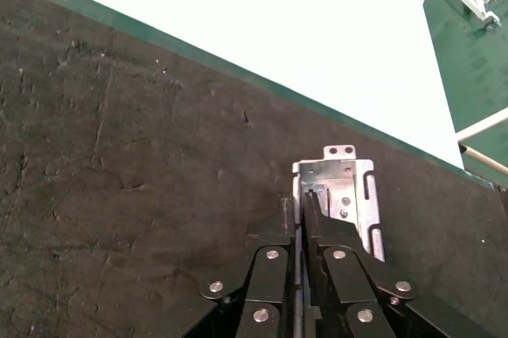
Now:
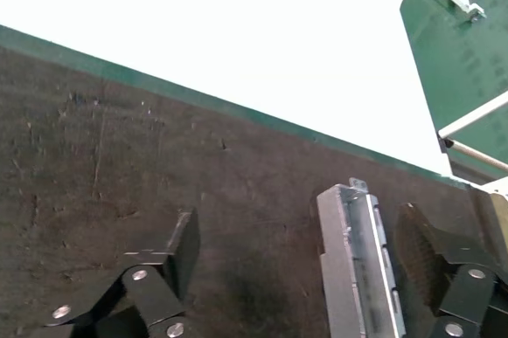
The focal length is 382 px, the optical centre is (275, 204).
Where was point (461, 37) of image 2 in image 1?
[474, 45]
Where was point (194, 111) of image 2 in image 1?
[215, 77]
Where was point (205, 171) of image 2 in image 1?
[225, 145]
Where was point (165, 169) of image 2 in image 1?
[179, 139]
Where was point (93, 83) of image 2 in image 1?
[101, 32]
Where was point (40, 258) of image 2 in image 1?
[23, 230]
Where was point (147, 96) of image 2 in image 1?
[163, 54]
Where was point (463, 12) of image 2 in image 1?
[479, 20]
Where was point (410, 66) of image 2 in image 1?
[432, 64]
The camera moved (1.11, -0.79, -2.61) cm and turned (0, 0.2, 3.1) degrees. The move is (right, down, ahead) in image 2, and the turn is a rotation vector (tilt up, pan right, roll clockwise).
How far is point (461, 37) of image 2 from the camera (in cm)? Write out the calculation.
Same point in image 1: (474, 45)
Lens distortion: small
Corrected for the turn = (474, 45) rotated by (0, -0.2, -3.1) degrees = (463, 35)
Parallax in x = 463 − 461 = 2 px, too small to triangulate
Estimated depth ≈ 262.9 cm
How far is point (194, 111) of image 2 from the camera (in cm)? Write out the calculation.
Same point in image 1: (215, 77)
Lens distortion: small
Corrected for the turn = (215, 77) rotated by (0, -0.2, -3.1) degrees = (207, 80)
Parallax in y = 80 − 111 = -31 px
Pixels from centre = 80 − 204 = -124 px
Depth = (focal length × move down − pixels from centre × move ahead) ÷ parallax = (382 × (-0.79) − (-124) × (-2.61)) ÷ (-31) = (-301.78 − 323.64) ÷ (-31) = -625.42 ÷ (-31) = 20.2 cm
